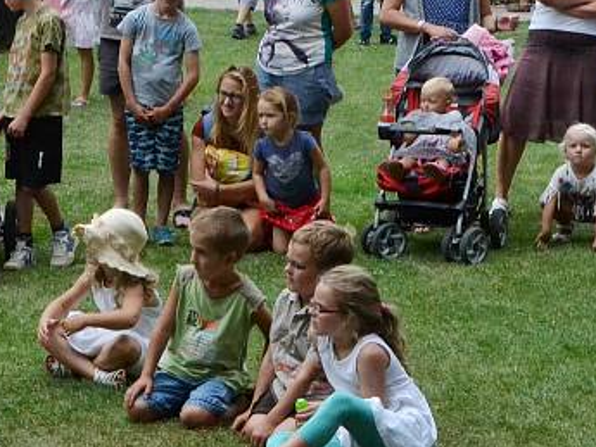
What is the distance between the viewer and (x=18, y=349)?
8.45 metres

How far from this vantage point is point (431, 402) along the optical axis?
7732 millimetres

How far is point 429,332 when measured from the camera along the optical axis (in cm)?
887

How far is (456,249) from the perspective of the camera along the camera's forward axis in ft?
33.9

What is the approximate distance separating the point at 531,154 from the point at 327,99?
3.64 meters

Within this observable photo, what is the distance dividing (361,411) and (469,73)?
181 inches

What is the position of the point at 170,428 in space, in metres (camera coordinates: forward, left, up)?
(7.29, 0.46, -0.75)

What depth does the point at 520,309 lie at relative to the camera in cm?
935

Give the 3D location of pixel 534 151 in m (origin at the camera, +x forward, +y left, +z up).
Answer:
(14.06, -1.63, 0.50)

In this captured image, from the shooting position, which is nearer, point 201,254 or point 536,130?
point 201,254

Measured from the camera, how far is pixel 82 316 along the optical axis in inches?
309

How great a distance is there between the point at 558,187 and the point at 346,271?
14.1ft

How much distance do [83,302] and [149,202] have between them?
274 centimetres

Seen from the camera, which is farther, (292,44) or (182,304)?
(292,44)

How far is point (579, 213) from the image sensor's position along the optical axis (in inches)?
432

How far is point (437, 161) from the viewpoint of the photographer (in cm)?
1031

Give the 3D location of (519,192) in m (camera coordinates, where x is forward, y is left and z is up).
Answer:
(12.42, -1.35, 0.19)

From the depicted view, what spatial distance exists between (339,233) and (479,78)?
393 centimetres

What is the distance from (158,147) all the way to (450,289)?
182cm

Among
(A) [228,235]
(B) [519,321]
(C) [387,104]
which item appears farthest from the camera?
(C) [387,104]

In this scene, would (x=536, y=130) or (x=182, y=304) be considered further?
(x=536, y=130)

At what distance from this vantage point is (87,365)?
25.8 feet

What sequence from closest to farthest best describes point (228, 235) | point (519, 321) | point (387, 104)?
1. point (228, 235)
2. point (519, 321)
3. point (387, 104)
